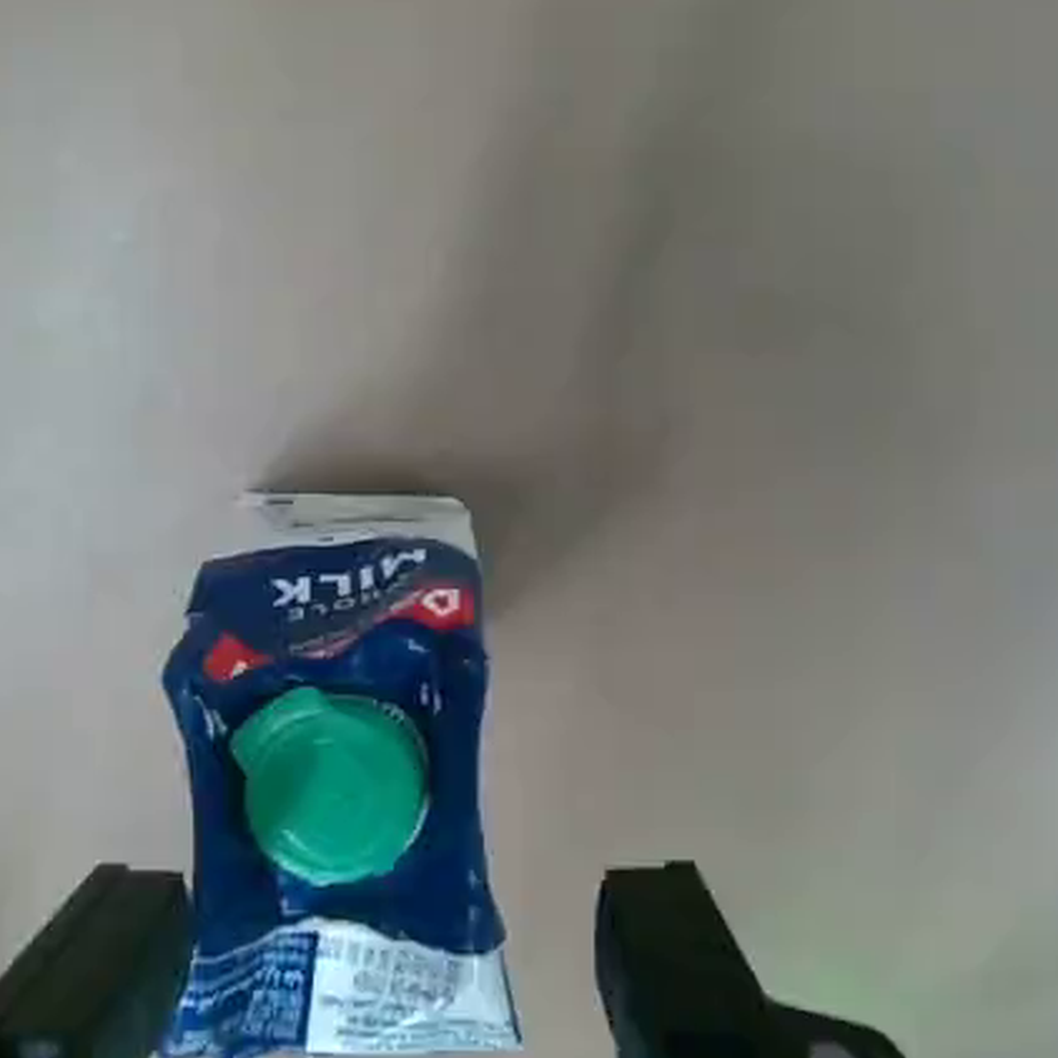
> Test: the green screw cap at pixel (332, 788) width greater than 0.58in? Return a boolean.
true
> Give me the range from the camera to the green screw cap at pixel (332, 788). Measure in inches.
6.6
